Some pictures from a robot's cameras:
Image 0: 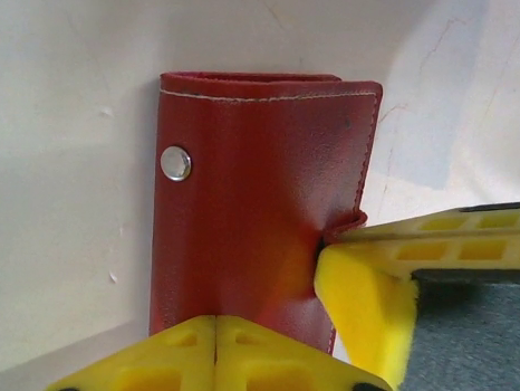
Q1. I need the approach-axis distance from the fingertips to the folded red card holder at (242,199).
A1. 7 mm.

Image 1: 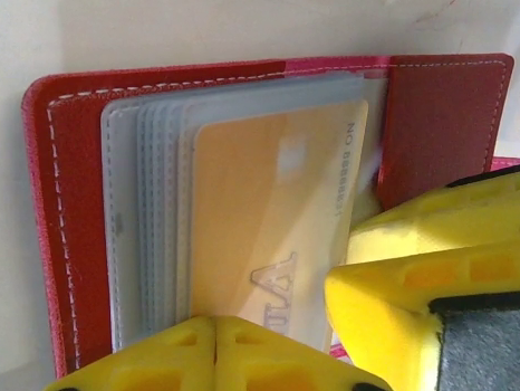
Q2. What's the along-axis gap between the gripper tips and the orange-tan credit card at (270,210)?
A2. 12 mm.

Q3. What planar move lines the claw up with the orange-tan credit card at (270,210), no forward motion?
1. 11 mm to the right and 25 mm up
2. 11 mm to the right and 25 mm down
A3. 1

